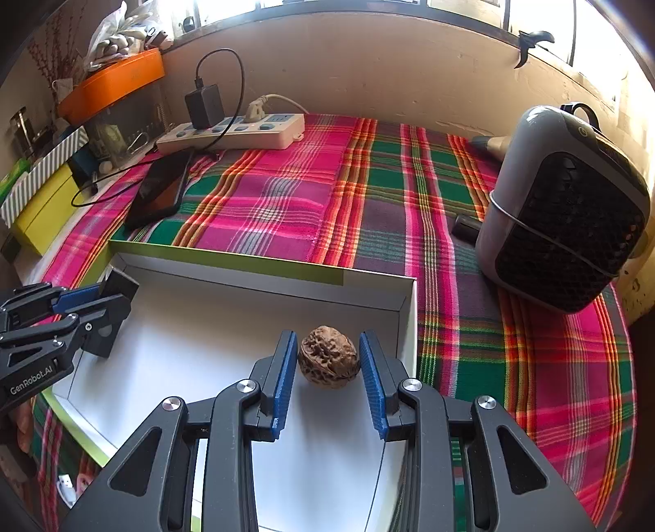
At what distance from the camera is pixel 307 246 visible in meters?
0.18

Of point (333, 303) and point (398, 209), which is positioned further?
point (398, 209)

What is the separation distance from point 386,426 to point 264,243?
0.511ft

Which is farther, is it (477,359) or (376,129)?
(376,129)

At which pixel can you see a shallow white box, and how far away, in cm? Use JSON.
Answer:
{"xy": [229, 286], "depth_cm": 16.4}

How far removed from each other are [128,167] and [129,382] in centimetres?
41.4

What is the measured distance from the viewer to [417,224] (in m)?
0.20

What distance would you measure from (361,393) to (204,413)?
8.3 cm

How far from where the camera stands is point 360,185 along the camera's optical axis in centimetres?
23.2

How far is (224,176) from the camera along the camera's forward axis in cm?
25.1

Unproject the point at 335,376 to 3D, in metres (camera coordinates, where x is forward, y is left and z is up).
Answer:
(0.101, -0.004, -0.043)

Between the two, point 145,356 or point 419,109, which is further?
point 419,109

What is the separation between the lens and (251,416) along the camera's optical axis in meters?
0.07

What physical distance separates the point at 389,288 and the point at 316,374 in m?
0.06

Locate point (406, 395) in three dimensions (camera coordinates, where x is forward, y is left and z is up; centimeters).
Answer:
(7.4, -2.7, -4.1)

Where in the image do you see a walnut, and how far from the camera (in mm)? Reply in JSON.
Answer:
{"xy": [328, 355], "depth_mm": 103}

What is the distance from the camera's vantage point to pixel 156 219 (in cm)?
21.6

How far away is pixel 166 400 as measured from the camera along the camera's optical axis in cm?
6.4

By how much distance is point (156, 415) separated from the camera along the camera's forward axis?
5.7 cm
